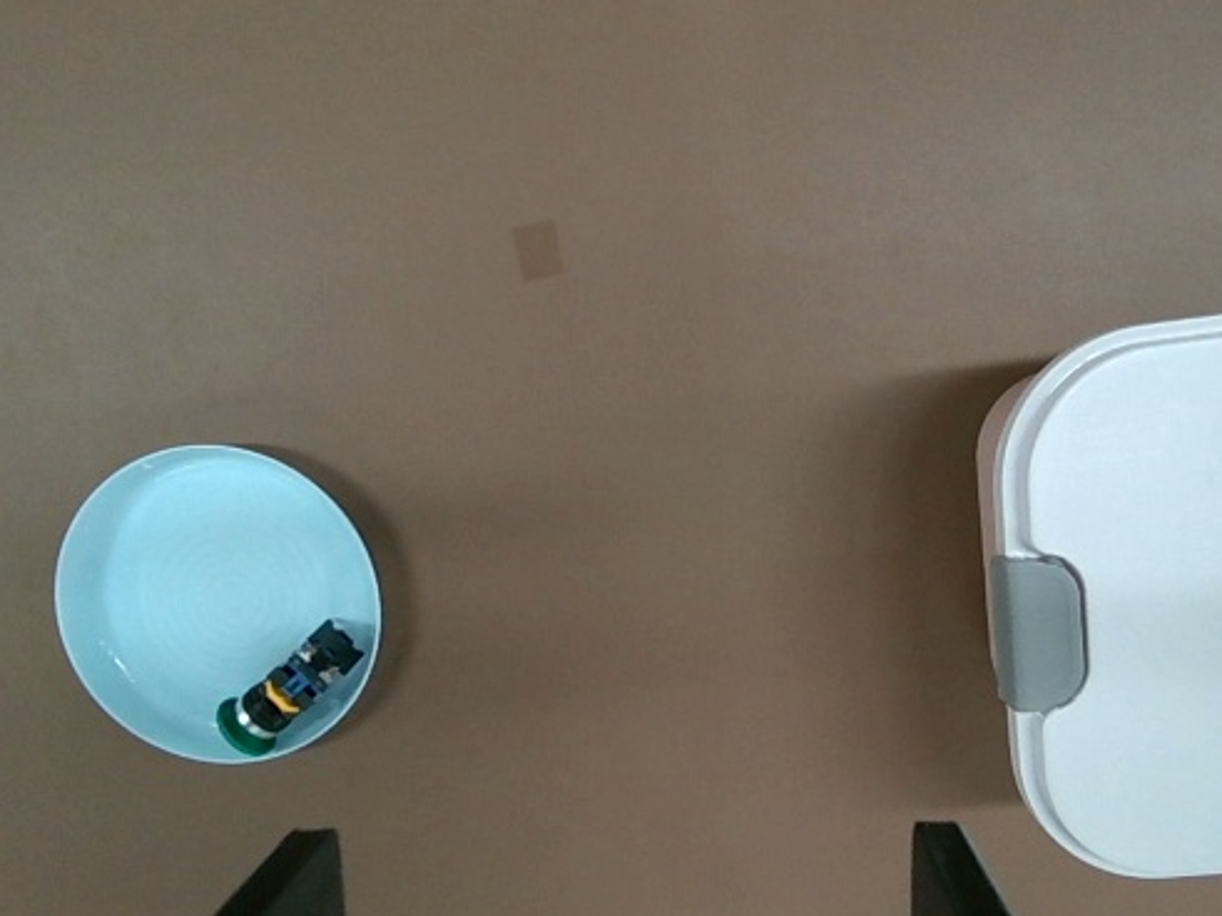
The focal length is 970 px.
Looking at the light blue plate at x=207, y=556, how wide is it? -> 189 millimeters
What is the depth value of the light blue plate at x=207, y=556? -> 553 millimeters
